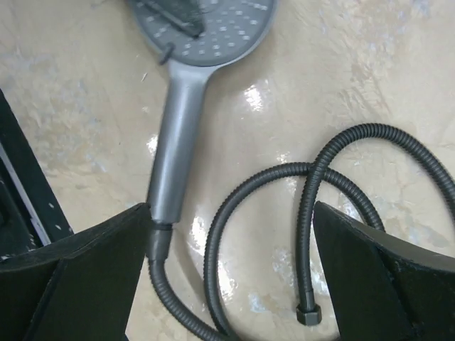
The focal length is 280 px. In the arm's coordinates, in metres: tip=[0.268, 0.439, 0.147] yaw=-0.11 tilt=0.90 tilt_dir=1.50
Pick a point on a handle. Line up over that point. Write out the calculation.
Handle: pixel (183, 106)
Where the gripper would land: (237, 196)
Offset right in the image ~ -0.041 m
Offset up in the image ~ 0.074 m
Image right, in the arm's axes = (cos(yaw), sin(yaw)) = (cos(-0.11), sin(-0.11)) = (0.994, -0.110)
Image up, in the arm's axes = (-sin(yaw), cos(yaw)) = (0.110, 0.994)
Move = offset right * image right + offset up * image up = -0.041 * (0.994, -0.110) + 0.074 * (0.110, 0.994) = (-0.033, 0.078) m
Goal = tip + move = (0.268, 0.439) + (-0.033, 0.078) = (0.235, 0.517) m
Distance to move = sqrt((-0.033)**2 + 0.078**2) = 0.085 m
Lined up before moving (within 0.02 m)? 0.085 >= 0.02, so no
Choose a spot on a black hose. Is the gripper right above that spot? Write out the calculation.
Black hose: pixel (318, 170)
Where the gripper would land: (237, 196)
Offset right in the image ~ 0.072 m
Offset up in the image ~ 0.023 m
Image right, in the arm's axes = (cos(yaw), sin(yaw)) = (cos(-0.11), sin(-0.11)) = (0.994, -0.110)
Image up, in the arm's axes = (-sin(yaw), cos(yaw)) = (0.110, 0.994)
Move = offset right * image right + offset up * image up = 0.072 * (0.994, -0.110) + 0.023 * (0.110, 0.994) = (0.074, 0.015) m
Goal = tip + move = (0.268, 0.439) + (0.074, 0.015) = (0.342, 0.454) m
Distance to move = sqrt(0.074**2 + 0.015**2) = 0.076 m
Lined up (within 0.02 m)? 0.076 >= 0.02, so no
